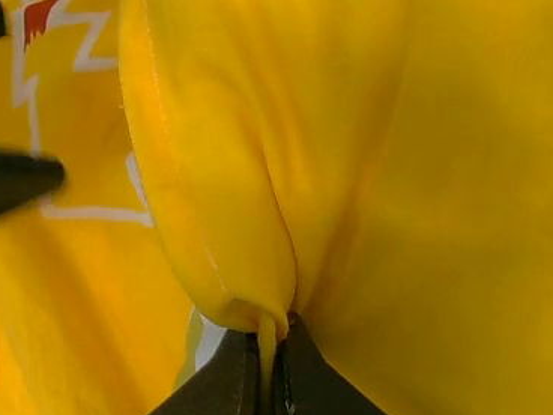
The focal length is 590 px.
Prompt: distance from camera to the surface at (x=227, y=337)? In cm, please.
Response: 12.0 cm

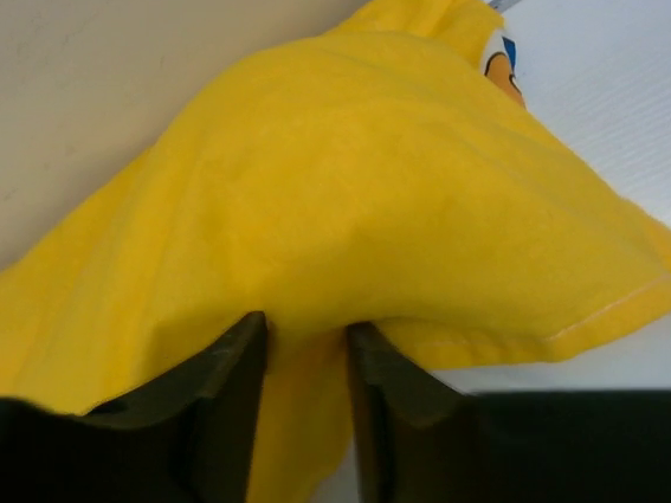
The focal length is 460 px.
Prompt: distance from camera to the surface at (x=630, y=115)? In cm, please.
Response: 19.6 cm

